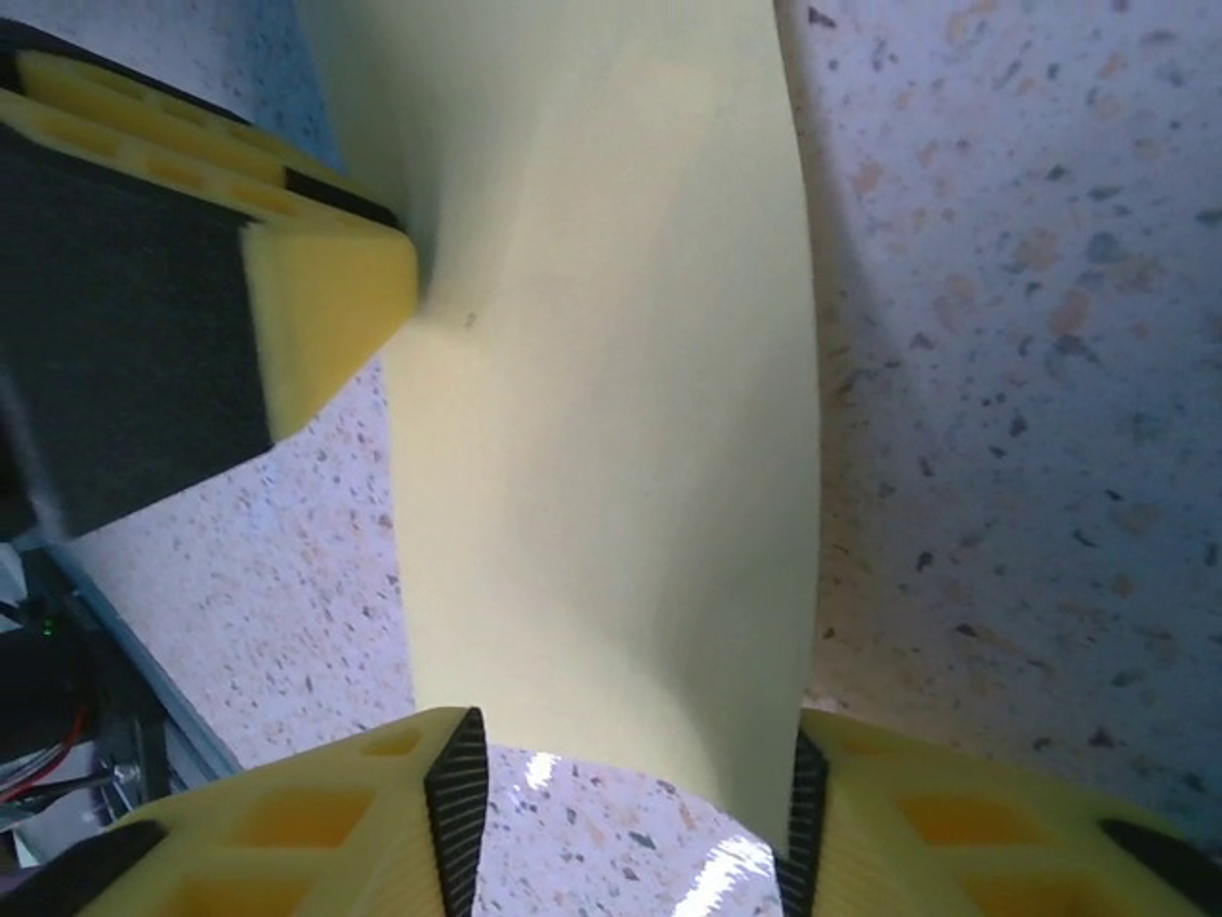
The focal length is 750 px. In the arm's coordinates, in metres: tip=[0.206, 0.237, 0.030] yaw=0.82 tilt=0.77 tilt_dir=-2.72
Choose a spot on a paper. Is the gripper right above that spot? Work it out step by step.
Paper: pixel (600, 373)
Where the gripper would land: (729, 678)
Offset right in the image ≈ -0.025 m
Offset up in the image ≈ 0.044 m
Image right, in the arm's axes = (cos(yaw), sin(yaw)) = (cos(0.82), sin(0.82)) = (0.682, 0.731)
Image up, in the arm's axes = (-sin(yaw), cos(yaw)) = (-0.731, 0.682)
Move = offset right * image right + offset up * image up = -0.025 * (0.682, 0.731) + 0.044 * (-0.731, 0.682) = (-0.049, 0.012) m
Goal = tip + move = (0.206, 0.237) + (-0.049, 0.012) = (0.157, 0.249) m
Distance to move = sqrt((-0.049)^2 + 0.012^2) = 0.050 m
Lined up (within 0.02 m)? 0.050 >= 0.02, so no
